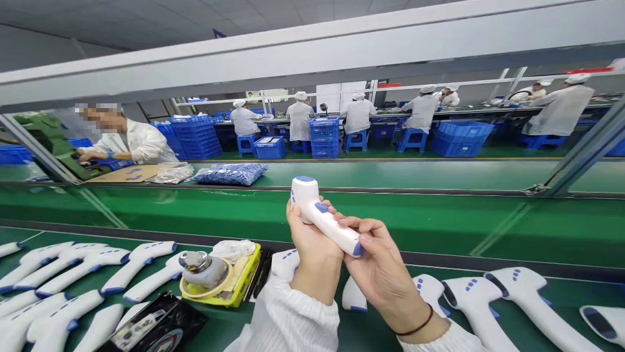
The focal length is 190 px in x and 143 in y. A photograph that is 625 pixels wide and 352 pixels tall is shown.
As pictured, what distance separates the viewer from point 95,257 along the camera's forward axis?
1.274 feet

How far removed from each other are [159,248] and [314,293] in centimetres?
44.9

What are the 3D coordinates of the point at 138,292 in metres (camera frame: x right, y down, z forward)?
(-0.346, 0.308, 0.314)

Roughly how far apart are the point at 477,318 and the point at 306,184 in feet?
1.239

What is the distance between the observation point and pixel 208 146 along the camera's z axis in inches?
159.13

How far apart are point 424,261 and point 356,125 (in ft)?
11.490

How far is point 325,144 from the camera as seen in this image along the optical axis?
3.394 metres

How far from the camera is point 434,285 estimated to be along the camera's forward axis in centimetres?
33.4

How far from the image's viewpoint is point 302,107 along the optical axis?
11.355 feet

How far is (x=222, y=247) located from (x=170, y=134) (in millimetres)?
4569

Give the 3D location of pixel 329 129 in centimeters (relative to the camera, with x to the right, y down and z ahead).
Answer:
(27.1, -101.7, 323.3)

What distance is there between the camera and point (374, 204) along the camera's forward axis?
2.697 feet

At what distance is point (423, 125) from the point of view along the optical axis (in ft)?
11.453

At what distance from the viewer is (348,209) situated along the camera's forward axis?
848 millimetres

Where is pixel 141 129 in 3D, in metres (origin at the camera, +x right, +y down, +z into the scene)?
(-1.209, -0.439, 1.242)

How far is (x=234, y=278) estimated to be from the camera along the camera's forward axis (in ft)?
1.033
